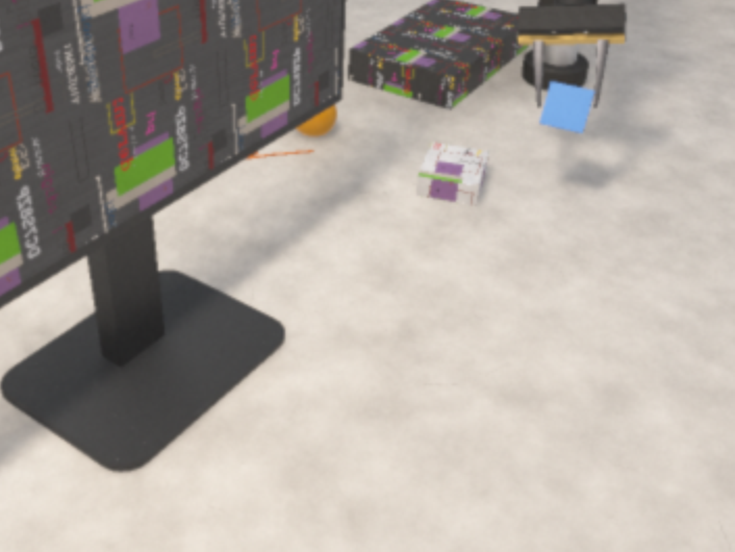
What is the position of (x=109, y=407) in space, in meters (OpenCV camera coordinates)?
(-0.217, 0.110, 0.738)

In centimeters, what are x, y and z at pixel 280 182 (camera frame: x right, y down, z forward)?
(-10.6, -11.4, 106.1)

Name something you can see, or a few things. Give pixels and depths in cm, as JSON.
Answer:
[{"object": "box", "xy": [452, 173], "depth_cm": 103.9}, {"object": "tile", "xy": [567, 107], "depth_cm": 98.0}]

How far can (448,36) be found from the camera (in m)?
1.326

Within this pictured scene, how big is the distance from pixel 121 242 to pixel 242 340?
0.519 feet

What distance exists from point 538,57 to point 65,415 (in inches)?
24.63

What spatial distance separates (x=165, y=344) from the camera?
80.4 cm

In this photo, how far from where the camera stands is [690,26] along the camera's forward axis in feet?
5.055

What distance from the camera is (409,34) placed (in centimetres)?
132.7

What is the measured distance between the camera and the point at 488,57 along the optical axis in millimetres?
1293

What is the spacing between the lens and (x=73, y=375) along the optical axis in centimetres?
76.5

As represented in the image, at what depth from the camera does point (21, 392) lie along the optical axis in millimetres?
746

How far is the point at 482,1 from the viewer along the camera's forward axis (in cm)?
160.6
